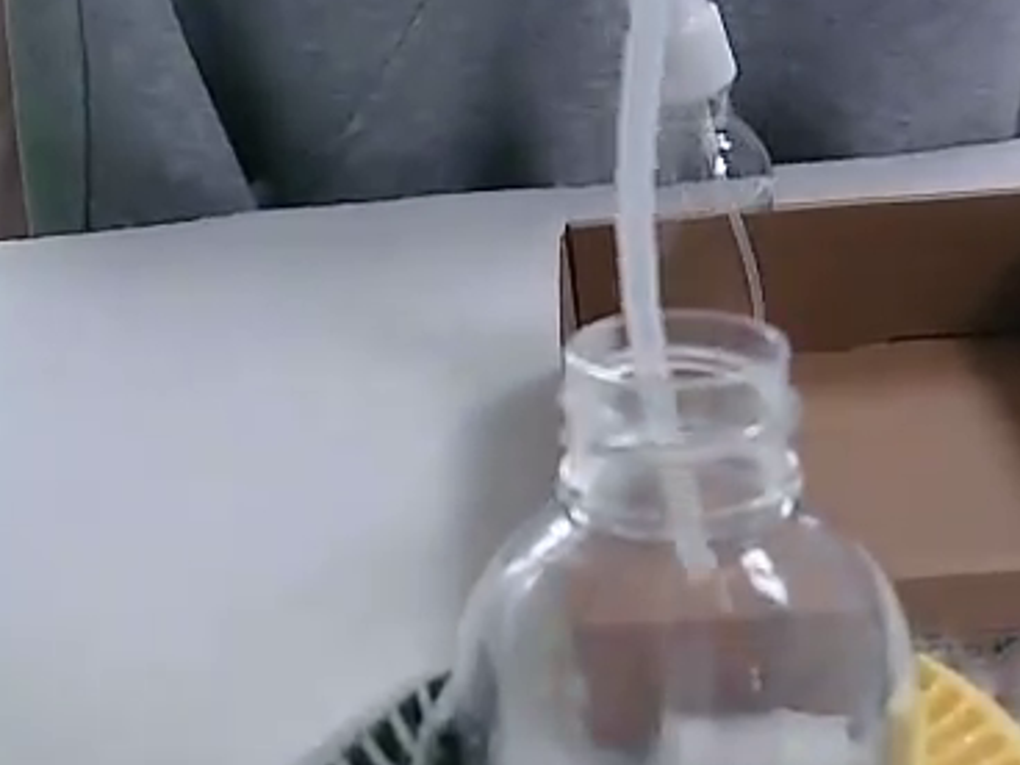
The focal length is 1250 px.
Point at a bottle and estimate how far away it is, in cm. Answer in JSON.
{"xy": [672, 724], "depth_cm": 10.2}
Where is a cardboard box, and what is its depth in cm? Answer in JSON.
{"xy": [1015, 433], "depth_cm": 43.3}
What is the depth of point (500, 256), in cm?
52.9
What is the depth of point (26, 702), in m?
0.365
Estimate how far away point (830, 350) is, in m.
0.477
